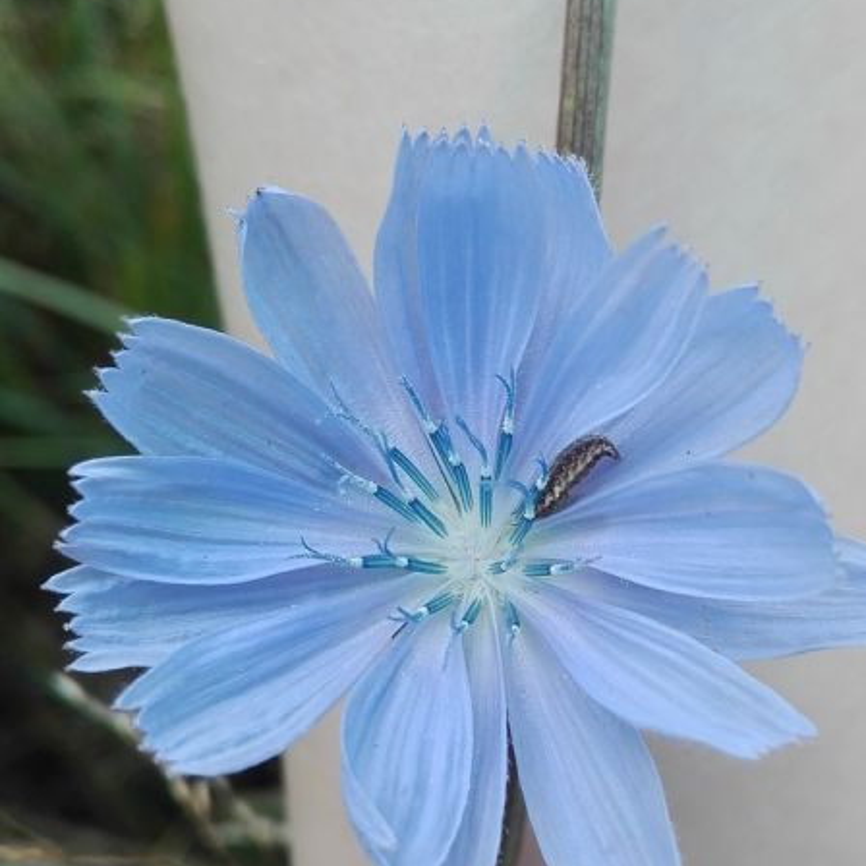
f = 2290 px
**Question:** How much jaw opening does the flower center require?
**Answer:** 1.3 cm

